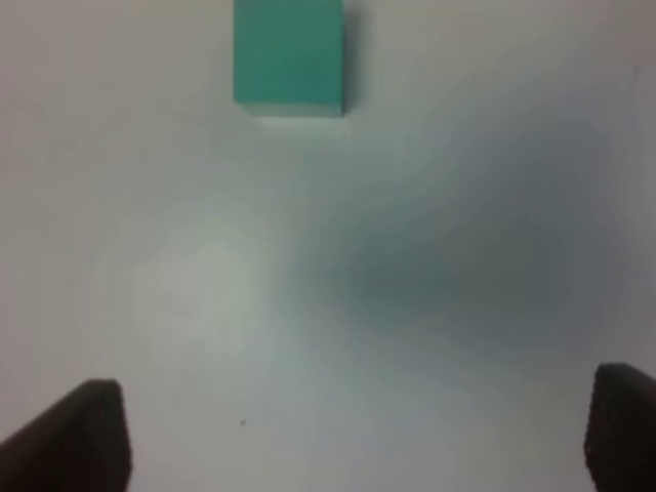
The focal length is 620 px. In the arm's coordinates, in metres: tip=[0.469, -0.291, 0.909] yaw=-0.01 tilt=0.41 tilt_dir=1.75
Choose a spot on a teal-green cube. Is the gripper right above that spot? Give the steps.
Teal-green cube: at (288, 40)
Going straight down, the gripper lands at: (351, 319)
Error right in the image ≈ -0.023 m
Error up in the image ≈ 0.106 m
Image right, in the arm's axes = (cos(yaw), sin(yaw)) = (cos(-0.01), sin(-0.01)) = (1.000, -0.010)
Image up, in the arm's axes = (-sin(yaw), cos(yaw)) = (0.010, 1.000)
Move = error right * image right + error up * image up = -0.023 * (1.000, -0.010) + 0.106 * (0.010, 1.000) = (-0.022, 0.106) m
New position = tip + move = (0.469, -0.291) + (-0.022, 0.106) = (0.447, -0.185) m
Length of the move = sqrt((-0.022)^2 + 0.106^2) = 0.108 m
Lined up (within 0.02 m)? 0.108 >= 0.02, so no
